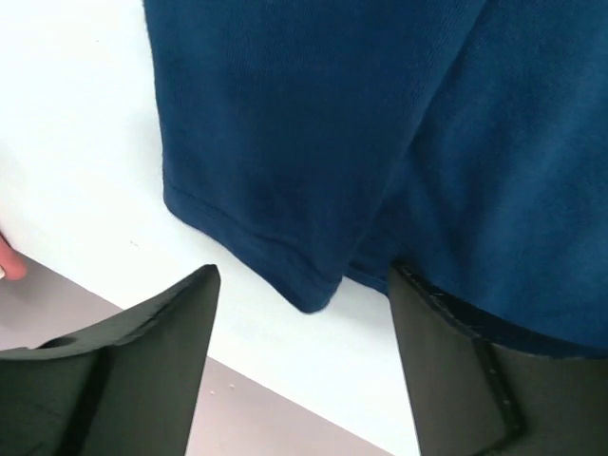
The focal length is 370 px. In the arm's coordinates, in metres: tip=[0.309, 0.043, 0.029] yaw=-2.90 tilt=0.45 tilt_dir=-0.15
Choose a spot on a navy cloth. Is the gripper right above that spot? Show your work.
Navy cloth: at (349, 137)
Going straight down, the gripper lands at: (307, 267)
Gap right in the picture ≈ 0.012 m
Gap up in the picture ≈ 0.057 m
Picture right, in the arm's axes = (cos(yaw), sin(yaw)) = (cos(-2.90), sin(-2.90)) = (-0.971, -0.239)
Picture up, in the arm's axes = (-sin(yaw), cos(yaw)) = (0.239, -0.971)
Move = gap right × picture right + gap up × picture up = 0.012 × (-0.971, -0.239) + 0.057 × (0.239, -0.971) = (0.002, -0.058) m
New position = tip + move = (0.309, 0.043) + (0.002, -0.058) = (0.311, -0.015) m
Length of the move = √(0.002² + (-0.058)²) = 0.058 m
Lined up (within 0.02 m)? 0.058 ≥ 0.02, so no
